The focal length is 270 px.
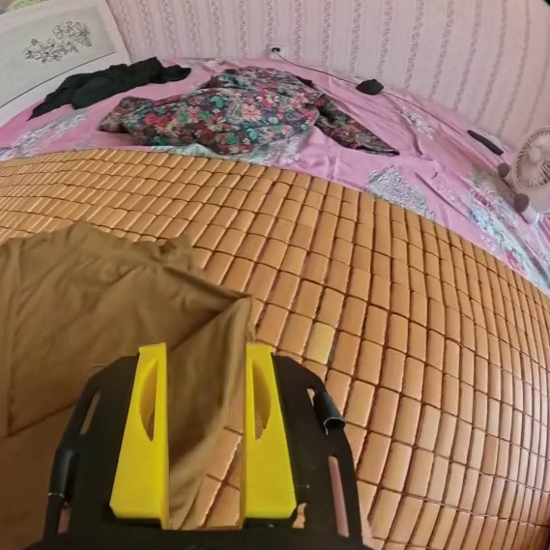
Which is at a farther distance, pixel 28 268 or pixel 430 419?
pixel 28 268

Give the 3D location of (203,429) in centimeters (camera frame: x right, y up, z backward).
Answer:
(-4.9, -11.2, -17.2)

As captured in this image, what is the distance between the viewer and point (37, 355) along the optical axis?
183mm

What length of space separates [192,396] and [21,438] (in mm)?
163

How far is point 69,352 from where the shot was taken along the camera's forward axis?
0.19 m

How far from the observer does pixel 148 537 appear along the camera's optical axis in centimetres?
3.1

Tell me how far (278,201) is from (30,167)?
0.55 m

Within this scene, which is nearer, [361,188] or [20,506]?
[20,506]

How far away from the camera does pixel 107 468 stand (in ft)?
0.15

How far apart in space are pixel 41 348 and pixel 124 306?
0.318 feet

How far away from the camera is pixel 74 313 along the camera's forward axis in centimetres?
21.8

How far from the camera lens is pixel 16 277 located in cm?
23.6

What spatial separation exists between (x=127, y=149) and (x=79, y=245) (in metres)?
0.26

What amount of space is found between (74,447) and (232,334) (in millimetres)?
172

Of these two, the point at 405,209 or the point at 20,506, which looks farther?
the point at 405,209

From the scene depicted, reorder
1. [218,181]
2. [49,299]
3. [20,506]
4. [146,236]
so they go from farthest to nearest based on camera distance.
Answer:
[218,181] → [146,236] → [49,299] → [20,506]

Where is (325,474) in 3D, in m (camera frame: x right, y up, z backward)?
(0.017, -0.051, -0.060)

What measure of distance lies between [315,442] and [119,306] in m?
0.23

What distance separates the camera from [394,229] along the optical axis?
1.157 feet

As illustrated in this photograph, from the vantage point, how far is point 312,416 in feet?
0.25

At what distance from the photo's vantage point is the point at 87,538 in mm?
26

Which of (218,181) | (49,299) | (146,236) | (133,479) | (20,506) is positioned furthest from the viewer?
(218,181)

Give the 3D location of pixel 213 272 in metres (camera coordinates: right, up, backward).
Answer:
(-0.061, 0.004, -0.269)
